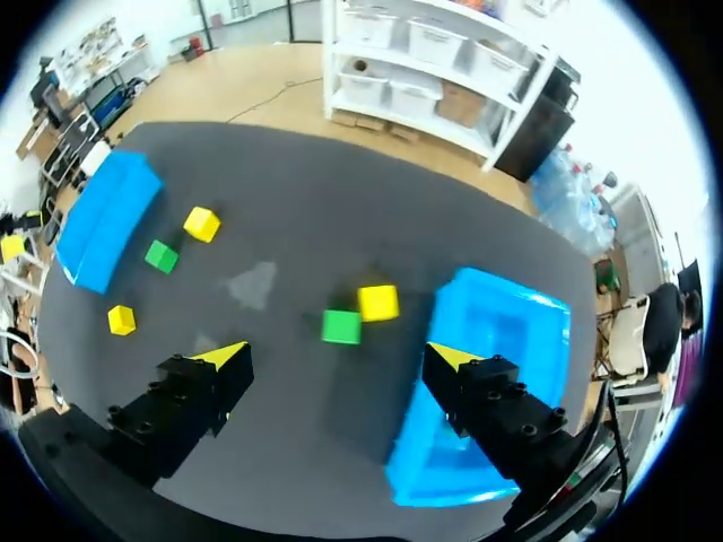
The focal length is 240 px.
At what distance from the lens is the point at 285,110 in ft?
4.706

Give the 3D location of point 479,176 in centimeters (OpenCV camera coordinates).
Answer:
(84.4, -55.3, 128.3)

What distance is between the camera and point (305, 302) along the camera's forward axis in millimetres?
250

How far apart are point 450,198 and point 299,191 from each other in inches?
8.18

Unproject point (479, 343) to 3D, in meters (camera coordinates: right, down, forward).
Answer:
(0.151, 0.092, 0.231)

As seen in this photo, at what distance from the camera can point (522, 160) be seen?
117.1cm

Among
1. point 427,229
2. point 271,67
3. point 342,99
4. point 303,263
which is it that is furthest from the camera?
point 271,67

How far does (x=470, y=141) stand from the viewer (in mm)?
1191

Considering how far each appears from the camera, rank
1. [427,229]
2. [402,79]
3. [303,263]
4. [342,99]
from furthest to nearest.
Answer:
[342,99] > [402,79] > [427,229] > [303,263]

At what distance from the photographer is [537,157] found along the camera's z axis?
1081 millimetres

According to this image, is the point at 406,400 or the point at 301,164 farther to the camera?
the point at 301,164

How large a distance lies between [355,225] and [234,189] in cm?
18.0

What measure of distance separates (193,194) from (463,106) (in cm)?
150.8

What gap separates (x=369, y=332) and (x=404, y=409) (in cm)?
9.3

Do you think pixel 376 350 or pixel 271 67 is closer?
pixel 376 350

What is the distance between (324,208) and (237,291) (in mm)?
146

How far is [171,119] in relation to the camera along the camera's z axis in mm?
1489

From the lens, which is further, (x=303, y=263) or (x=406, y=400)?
(x=303, y=263)

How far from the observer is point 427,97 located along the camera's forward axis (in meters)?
1.047

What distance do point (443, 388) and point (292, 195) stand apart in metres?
0.279

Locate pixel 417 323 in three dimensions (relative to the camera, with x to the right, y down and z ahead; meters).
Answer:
(0.076, 0.065, 0.245)

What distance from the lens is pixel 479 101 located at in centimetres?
101.3

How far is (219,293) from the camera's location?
0.816 ft
